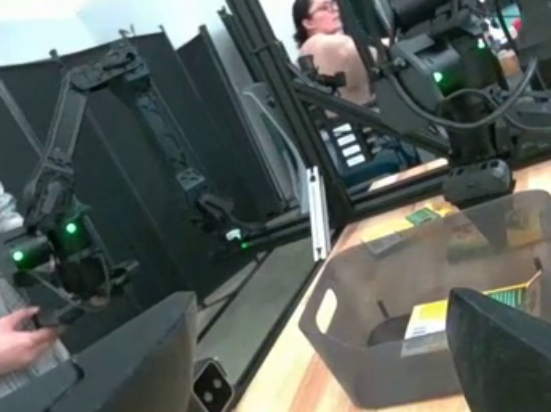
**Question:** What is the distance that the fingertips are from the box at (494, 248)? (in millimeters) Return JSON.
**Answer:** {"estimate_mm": 366}

